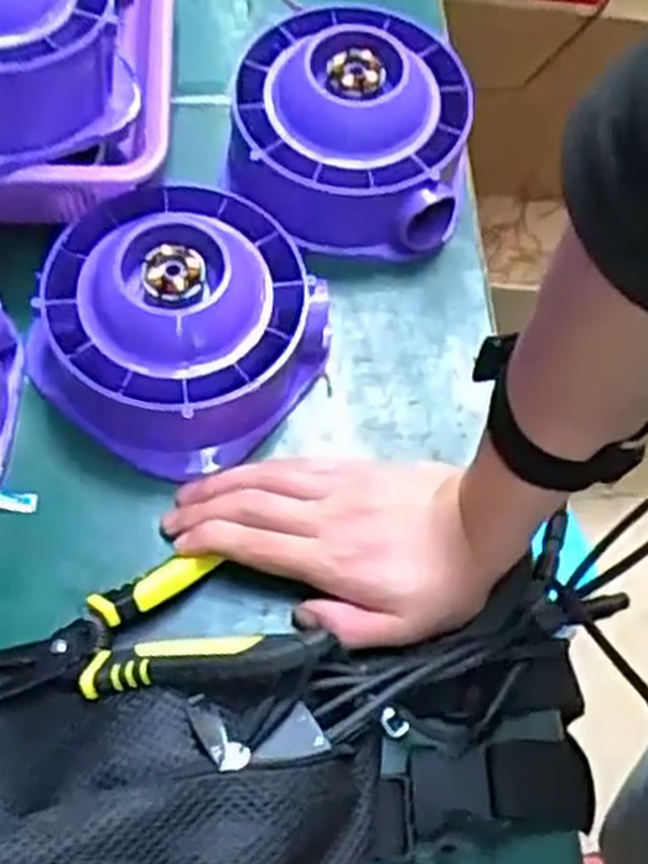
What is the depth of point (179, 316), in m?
0.461
